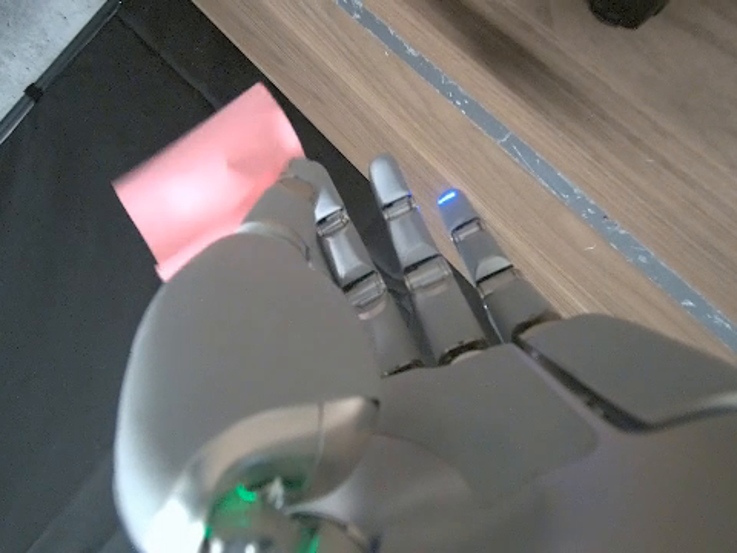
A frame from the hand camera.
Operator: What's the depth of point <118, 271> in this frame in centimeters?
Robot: about 53.0 cm
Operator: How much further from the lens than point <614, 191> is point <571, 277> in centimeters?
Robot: about 8.9 cm
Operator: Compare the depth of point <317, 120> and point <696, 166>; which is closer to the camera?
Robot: point <696, 166>
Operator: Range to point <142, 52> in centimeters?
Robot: about 61.4 cm
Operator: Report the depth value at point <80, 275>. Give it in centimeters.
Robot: about 53.3 cm
